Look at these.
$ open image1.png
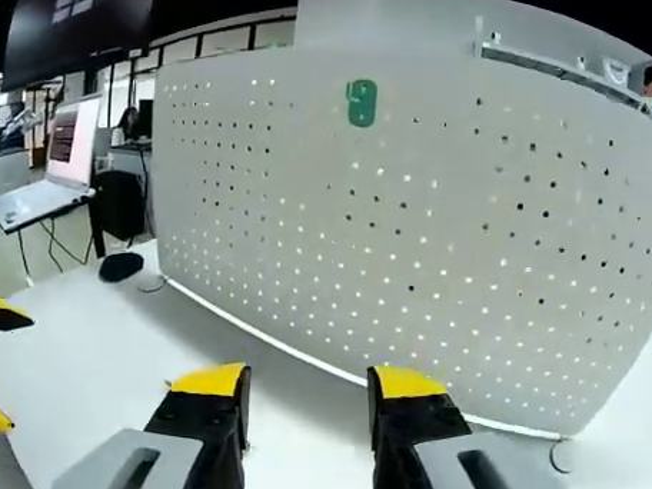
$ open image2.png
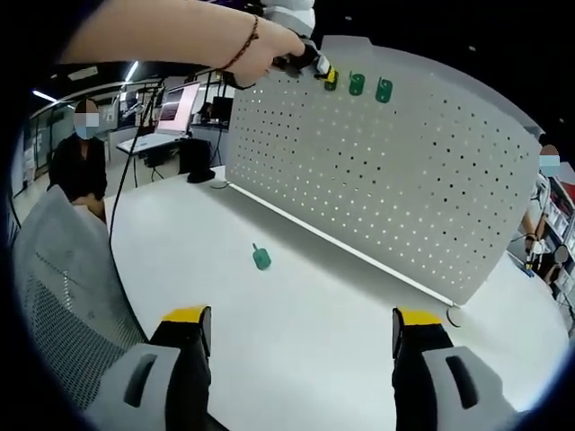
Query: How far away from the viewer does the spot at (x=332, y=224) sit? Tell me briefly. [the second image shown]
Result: 0.387m or so.
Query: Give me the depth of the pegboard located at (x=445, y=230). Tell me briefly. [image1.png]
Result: Close to 0.254m.
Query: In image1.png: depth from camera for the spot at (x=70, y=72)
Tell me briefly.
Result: The camera is 0.420m from the spot at (x=70, y=72).
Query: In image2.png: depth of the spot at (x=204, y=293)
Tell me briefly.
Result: It's about 0.229m away.
